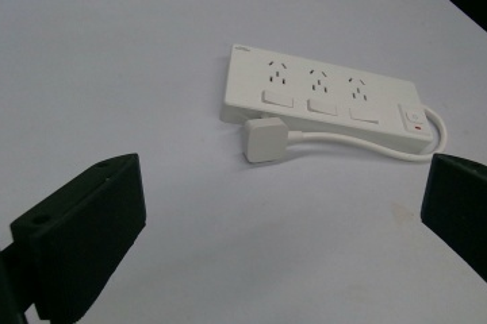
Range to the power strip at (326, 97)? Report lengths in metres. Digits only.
0.289
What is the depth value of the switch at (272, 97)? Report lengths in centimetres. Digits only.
27.1
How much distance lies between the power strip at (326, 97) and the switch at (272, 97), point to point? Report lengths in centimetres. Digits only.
5.7
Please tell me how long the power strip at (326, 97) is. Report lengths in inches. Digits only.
8.1
